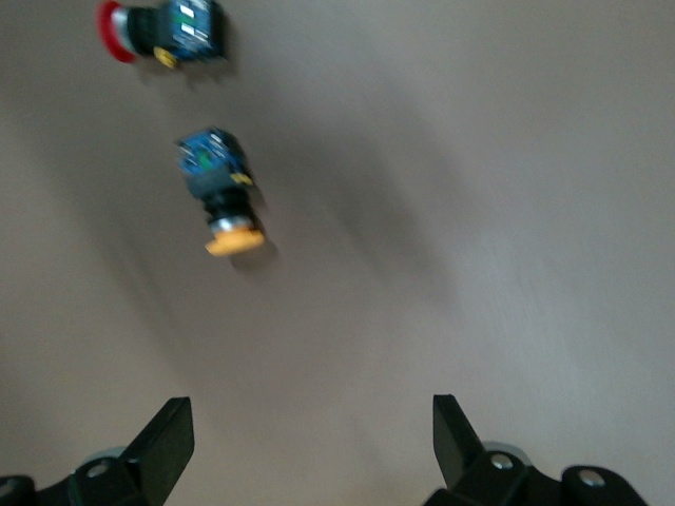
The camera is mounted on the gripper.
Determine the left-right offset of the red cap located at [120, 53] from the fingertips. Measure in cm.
Left by 14 cm

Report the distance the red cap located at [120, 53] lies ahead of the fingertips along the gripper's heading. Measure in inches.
5 in

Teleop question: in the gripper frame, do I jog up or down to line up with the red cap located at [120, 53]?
Up

